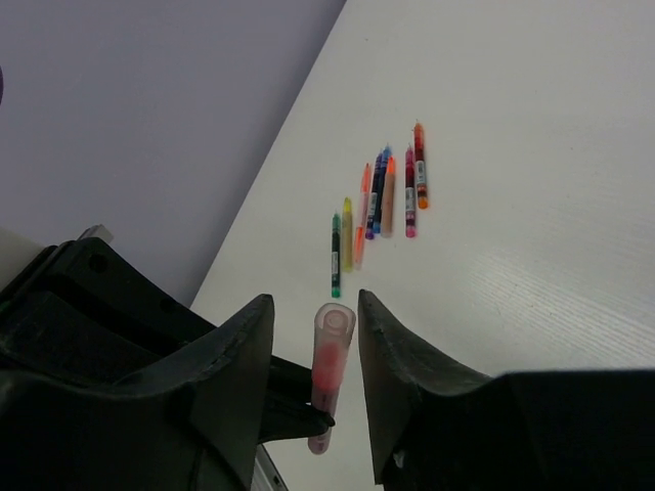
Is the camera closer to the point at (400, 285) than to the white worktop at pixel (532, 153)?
no

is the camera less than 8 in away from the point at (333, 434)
no

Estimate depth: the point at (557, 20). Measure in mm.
I'd estimate 391 mm.

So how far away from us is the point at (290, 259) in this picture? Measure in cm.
Close to 58.4 cm.

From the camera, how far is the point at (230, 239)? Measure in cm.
74.8 cm or so.

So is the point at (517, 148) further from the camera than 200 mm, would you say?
yes

